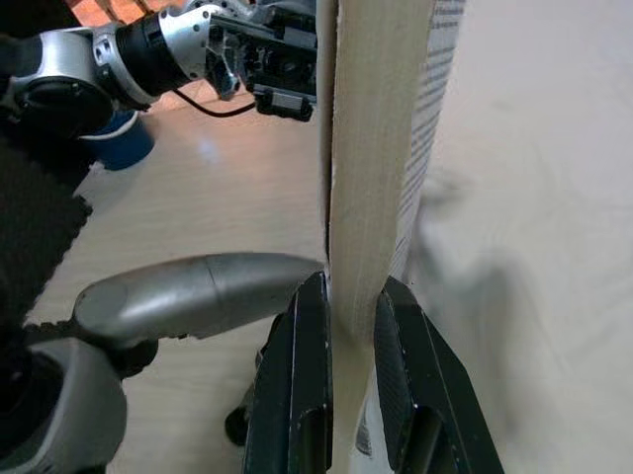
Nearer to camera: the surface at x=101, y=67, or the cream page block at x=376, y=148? The cream page block at x=376, y=148
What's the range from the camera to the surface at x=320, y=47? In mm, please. 73 millimetres
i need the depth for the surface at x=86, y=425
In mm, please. 337 millimetres
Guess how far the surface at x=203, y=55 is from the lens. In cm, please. 29.7 centimetres
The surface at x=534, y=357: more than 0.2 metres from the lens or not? Yes
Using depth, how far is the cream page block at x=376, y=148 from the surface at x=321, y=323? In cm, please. 3.6 centimetres
